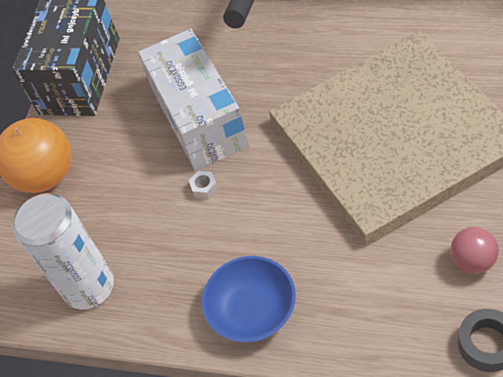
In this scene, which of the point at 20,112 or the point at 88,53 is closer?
the point at 88,53

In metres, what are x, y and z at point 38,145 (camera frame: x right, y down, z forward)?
(-0.218, -0.044, 0.833)

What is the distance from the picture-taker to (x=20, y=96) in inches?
89.33

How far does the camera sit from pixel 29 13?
2458 mm

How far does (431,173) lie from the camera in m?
0.79

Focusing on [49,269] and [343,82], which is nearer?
[49,269]

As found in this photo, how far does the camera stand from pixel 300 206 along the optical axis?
82.4cm

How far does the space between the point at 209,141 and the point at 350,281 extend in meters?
0.21

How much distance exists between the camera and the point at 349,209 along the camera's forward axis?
2.580 ft

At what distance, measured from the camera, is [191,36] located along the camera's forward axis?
889mm

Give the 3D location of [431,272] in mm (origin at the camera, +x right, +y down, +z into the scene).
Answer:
(168, 78, 762)

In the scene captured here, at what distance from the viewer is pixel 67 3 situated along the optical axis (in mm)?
929

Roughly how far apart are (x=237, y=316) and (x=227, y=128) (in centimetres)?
19.7

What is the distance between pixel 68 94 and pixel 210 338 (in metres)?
0.33

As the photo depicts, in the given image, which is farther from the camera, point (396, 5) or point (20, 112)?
point (20, 112)

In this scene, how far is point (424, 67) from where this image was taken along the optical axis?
0.87 meters

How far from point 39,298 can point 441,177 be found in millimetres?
414
